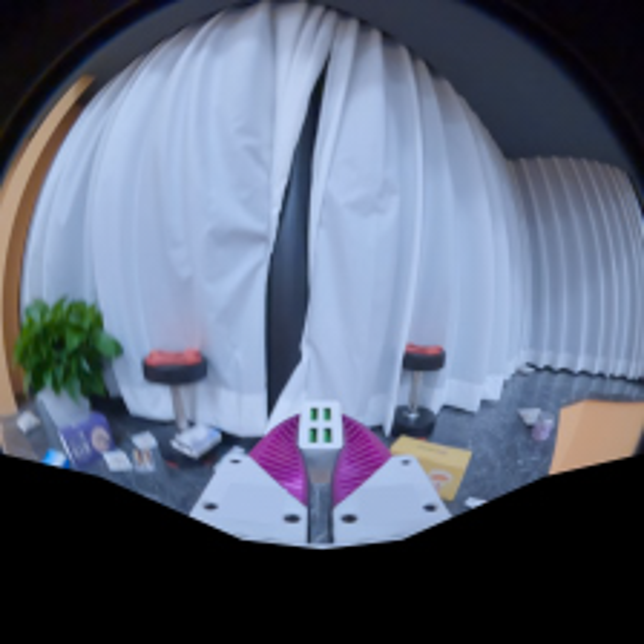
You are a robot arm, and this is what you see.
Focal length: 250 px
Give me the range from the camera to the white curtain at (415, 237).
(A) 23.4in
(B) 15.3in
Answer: A
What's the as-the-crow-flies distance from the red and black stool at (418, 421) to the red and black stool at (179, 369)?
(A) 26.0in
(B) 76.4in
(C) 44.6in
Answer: A
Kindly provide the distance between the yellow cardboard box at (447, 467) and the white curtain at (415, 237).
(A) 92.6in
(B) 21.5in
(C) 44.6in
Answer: B
